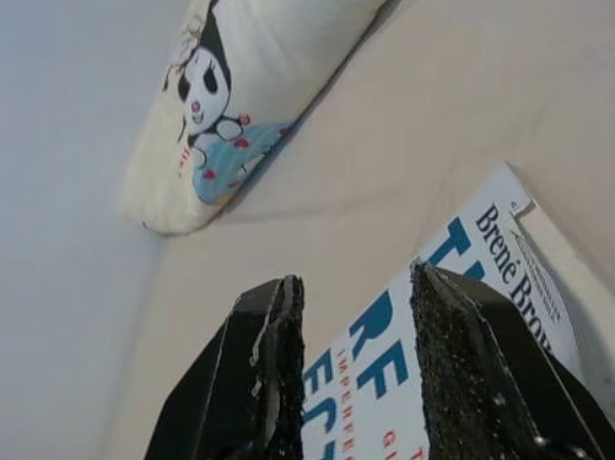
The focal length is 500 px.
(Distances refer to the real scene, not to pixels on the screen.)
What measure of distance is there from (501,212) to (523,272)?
35 millimetres

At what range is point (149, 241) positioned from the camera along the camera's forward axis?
34.25 inches

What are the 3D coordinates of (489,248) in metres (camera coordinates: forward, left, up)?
(0.229, -0.083, -0.009)

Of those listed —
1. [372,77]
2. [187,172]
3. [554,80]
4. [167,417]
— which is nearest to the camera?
[167,417]

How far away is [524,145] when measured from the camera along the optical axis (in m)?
0.237

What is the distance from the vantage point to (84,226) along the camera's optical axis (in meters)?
0.836

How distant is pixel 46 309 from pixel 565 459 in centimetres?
88.1

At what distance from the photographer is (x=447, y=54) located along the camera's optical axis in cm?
31.8

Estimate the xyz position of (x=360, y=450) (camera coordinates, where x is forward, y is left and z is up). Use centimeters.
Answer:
(24.3, -2.6, -10.8)

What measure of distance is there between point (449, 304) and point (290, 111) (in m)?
0.414

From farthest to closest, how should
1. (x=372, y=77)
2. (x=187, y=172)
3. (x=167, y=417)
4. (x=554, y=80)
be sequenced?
(x=187, y=172)
(x=372, y=77)
(x=554, y=80)
(x=167, y=417)

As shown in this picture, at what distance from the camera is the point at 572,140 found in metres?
0.216

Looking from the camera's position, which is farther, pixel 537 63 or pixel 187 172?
pixel 187 172

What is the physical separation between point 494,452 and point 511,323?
0.019 m

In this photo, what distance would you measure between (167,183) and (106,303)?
241 millimetres

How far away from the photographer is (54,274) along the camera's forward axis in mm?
816

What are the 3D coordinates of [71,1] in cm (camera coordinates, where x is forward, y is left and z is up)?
(85.2, 39.8, 38.5)

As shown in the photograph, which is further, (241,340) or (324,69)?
(324,69)

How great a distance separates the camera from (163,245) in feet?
2.712

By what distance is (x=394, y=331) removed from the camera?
0.854ft

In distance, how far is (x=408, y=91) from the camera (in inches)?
13.48

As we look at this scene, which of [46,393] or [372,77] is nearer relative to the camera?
[372,77]

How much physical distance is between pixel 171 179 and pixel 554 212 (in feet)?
2.066
